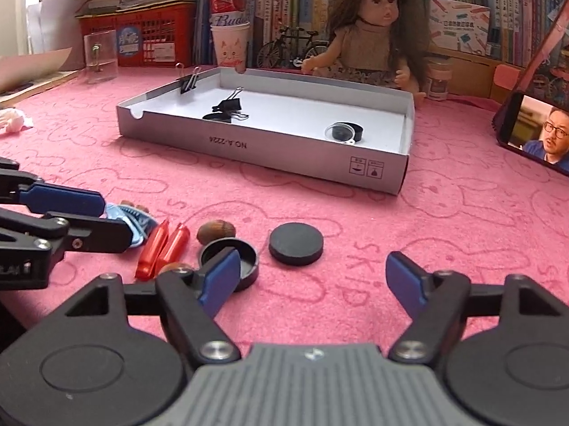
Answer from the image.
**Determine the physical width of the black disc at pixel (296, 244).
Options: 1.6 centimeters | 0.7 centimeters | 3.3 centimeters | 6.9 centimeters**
3.3 centimeters

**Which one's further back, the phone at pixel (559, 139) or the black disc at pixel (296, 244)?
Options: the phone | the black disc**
the phone

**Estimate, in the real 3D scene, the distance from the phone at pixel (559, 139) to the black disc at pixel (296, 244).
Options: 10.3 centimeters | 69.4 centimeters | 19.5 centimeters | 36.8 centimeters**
36.8 centimeters

